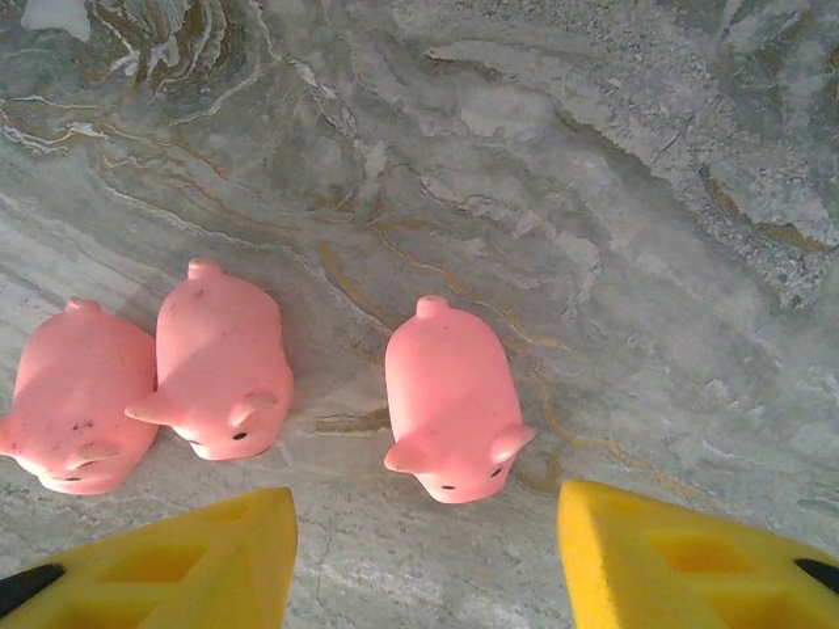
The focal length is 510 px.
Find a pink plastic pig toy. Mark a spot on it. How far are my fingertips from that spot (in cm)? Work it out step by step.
Where the fingertips would meet: at (427, 508), depth: about 9.3 cm
Pink plastic pig toy: at (85, 361), depth: about 11.9 cm
Forward = object depth - fingertip depth = 11.9 - 9.3 = 2.6 cm
Right of the fingertips: about -8.0 cm
Down from the fingertips: about -2.5 cm
Distance = sqrt(forward^2 + right^2 + down^2) = sqrt(2.6^2 + (-8.0)^2 + (-2.5)^2) = 8.8 cm
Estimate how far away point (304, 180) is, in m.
0.142
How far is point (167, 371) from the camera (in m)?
0.118
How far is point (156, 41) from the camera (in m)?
0.146
